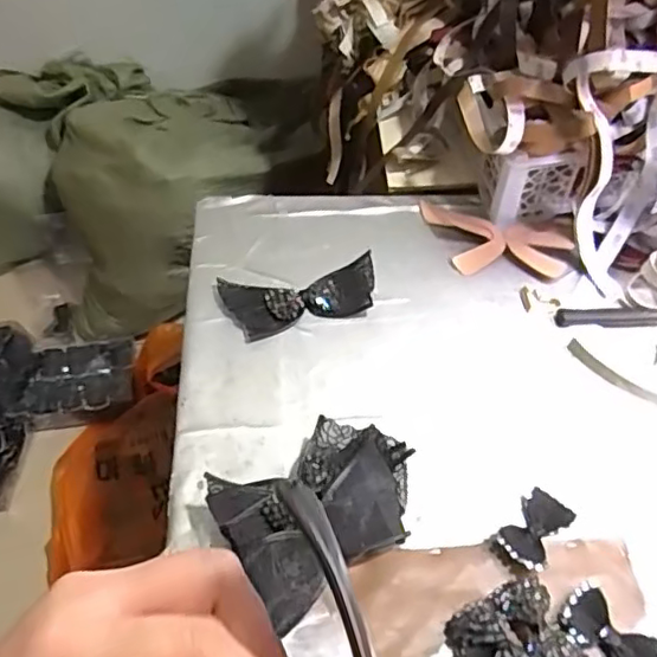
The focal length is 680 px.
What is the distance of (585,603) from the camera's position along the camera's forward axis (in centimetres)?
65.3

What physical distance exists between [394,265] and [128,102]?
1047 millimetres

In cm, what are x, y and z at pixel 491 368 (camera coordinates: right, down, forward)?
(19.8, 4.8, 83.6)

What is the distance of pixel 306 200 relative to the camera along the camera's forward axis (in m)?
1.006

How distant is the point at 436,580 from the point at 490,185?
0.571 metres

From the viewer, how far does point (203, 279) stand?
2.911 feet

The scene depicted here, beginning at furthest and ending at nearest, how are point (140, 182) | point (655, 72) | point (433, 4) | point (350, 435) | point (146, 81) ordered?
point (146, 81), point (140, 182), point (433, 4), point (655, 72), point (350, 435)

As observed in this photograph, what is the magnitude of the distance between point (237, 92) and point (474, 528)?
4.766ft

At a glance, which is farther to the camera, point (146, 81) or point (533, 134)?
point (146, 81)

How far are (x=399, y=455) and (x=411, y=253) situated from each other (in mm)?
327

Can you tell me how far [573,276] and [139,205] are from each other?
934 mm

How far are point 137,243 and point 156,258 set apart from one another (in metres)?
0.054

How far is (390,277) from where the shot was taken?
903mm

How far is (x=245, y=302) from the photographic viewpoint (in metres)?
0.869

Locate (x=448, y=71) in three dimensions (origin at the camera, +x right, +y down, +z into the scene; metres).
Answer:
(0.181, -0.390, 1.020)

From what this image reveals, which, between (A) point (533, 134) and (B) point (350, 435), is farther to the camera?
(A) point (533, 134)

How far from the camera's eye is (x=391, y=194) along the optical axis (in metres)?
1.013

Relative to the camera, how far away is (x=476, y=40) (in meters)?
0.975

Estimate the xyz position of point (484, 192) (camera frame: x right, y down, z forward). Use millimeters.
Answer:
(231, -202, 1005)

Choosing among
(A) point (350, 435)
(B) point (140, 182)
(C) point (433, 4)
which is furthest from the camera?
(B) point (140, 182)

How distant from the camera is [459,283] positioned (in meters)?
0.914

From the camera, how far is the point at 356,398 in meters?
0.799
